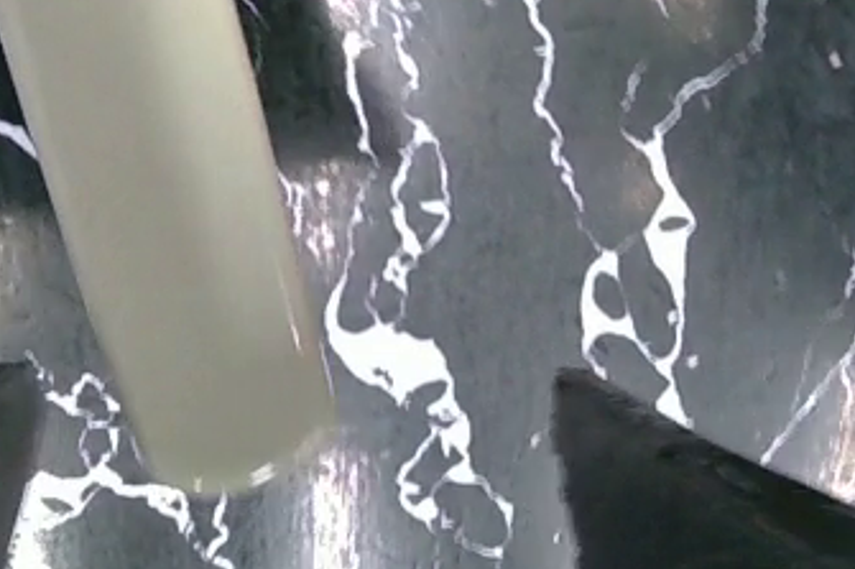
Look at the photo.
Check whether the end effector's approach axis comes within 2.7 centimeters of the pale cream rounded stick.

No

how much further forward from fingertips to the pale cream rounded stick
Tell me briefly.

Around 1.0 centimeters to go.

